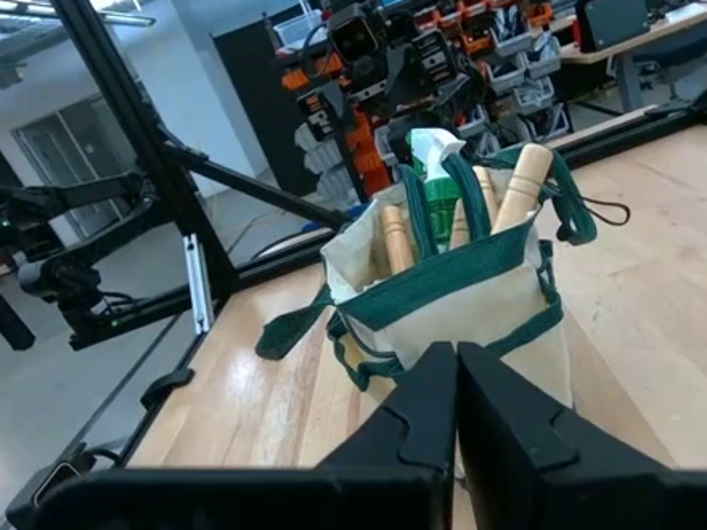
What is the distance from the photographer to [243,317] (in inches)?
27.77

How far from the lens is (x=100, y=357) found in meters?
3.339

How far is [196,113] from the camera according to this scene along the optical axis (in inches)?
213.02

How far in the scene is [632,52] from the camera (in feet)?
7.007

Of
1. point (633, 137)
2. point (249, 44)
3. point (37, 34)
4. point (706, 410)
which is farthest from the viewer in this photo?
point (37, 34)

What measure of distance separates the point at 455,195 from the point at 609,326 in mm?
159

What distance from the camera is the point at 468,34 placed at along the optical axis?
2.143 meters

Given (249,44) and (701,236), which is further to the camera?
(249,44)

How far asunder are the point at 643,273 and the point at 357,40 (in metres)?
0.386

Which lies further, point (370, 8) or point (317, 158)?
point (317, 158)

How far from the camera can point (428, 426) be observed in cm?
6.7

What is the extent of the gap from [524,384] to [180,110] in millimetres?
5815

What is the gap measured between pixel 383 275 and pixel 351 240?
0.116 feet

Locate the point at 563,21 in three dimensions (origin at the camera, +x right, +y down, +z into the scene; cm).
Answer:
(90.5, -105.0, 216.8)

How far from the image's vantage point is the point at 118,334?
865 mm

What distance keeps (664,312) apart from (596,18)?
2.057 m

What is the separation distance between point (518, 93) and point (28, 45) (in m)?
4.481

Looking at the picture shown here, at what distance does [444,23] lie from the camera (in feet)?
6.936

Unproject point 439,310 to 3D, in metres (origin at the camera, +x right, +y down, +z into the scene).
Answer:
(0.042, 0.022, 0.248)

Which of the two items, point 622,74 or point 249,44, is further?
point 249,44

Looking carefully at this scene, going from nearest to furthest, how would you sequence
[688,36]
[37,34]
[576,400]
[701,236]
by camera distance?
[576,400]
[701,236]
[688,36]
[37,34]

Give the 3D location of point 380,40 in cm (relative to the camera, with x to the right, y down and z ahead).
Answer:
(3.0, -24.9, 57.9)

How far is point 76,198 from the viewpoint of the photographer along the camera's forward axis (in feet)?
2.883
